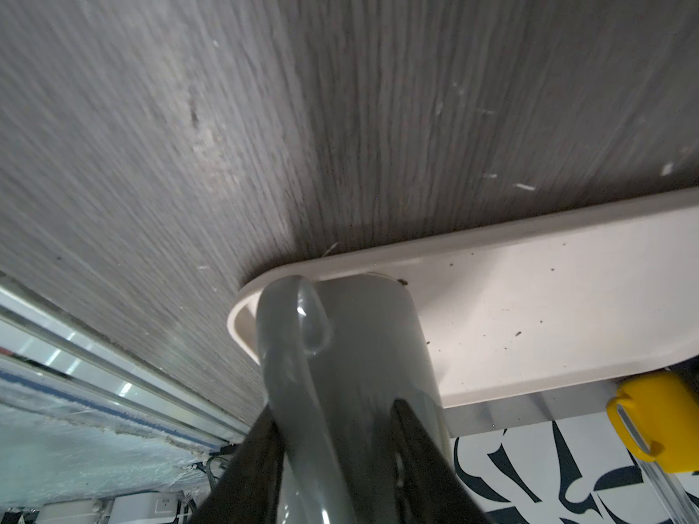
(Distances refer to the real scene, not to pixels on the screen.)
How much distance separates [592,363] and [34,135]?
1.469 feet

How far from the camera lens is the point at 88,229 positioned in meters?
0.095

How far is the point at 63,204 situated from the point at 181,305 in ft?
0.205

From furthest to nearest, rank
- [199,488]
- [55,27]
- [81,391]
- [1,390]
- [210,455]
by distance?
[199,488], [210,455], [81,391], [1,390], [55,27]

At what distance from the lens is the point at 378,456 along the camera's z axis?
8.5 centimetres

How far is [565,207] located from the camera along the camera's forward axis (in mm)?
126

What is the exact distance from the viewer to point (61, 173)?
0.079 metres

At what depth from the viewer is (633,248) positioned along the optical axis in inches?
6.14

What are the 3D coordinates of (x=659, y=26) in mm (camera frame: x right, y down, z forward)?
(80, -57, 77)

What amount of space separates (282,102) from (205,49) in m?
0.020

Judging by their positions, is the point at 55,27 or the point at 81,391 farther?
the point at 81,391

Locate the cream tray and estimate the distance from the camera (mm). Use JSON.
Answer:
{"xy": [539, 295], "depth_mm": 181}

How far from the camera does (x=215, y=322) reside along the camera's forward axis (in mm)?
154

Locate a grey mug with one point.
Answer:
[358, 344]

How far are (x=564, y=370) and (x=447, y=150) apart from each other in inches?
13.36

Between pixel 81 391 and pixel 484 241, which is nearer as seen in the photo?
pixel 484 241

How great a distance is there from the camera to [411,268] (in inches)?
5.45

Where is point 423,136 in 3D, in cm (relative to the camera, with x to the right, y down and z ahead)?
(2.3, -3.6, 9.0)

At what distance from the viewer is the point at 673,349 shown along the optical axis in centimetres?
31.9
